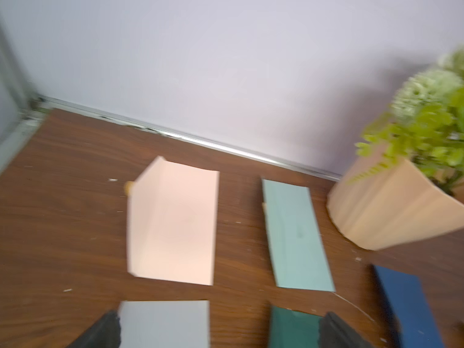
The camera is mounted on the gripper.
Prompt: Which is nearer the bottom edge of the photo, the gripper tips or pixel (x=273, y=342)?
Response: pixel (x=273, y=342)

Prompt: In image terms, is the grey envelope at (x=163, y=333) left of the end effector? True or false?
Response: true

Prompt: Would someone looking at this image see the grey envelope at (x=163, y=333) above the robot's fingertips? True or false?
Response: false

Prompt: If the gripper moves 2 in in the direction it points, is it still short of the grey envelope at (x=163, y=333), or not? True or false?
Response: true

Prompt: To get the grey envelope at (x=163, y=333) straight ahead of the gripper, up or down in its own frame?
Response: down

